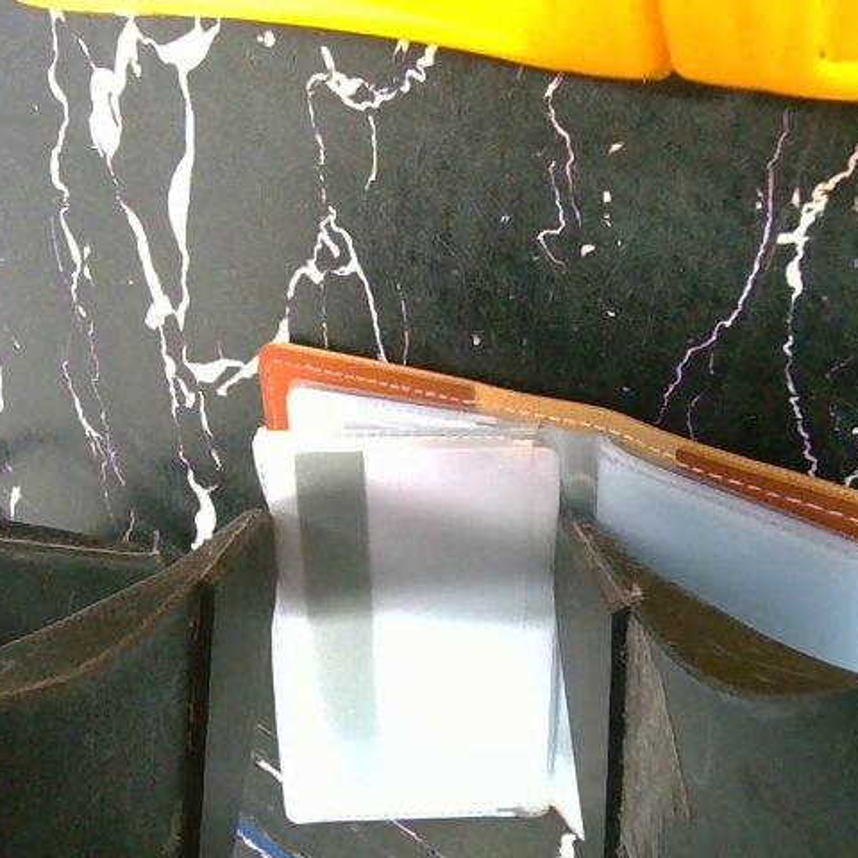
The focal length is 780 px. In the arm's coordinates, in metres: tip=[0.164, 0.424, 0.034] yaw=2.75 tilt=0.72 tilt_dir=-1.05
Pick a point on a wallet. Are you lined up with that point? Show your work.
Wallet: at (426, 469)
Spot straight below the gripper: (416, 528)
Offset right in the picture ≈ 0.003 m
Offset up in the picture ≈ 0.014 m
Picture right, in the arm's axes = (cos(yaw), sin(yaw)) = (cos(2.75), sin(2.75)) = (-0.924, 0.382)
Picture up, in the arm's axes = (-sin(yaw), cos(yaw)) = (-0.382, -0.924)
Move = offset right × picture right + offset up × picture up = 0.003 × (-0.924, 0.382) + 0.014 × (-0.382, -0.924) = (-0.008, -0.012) m
Goal = tip + move = (0.164, 0.424) + (-0.008, -0.012) = (0.156, 0.412) m
Distance to move = √((-0.008)² + (-0.012)²) = 0.014 m
Lined up (within 0.02 m)? 0.014 < 0.02, so yes
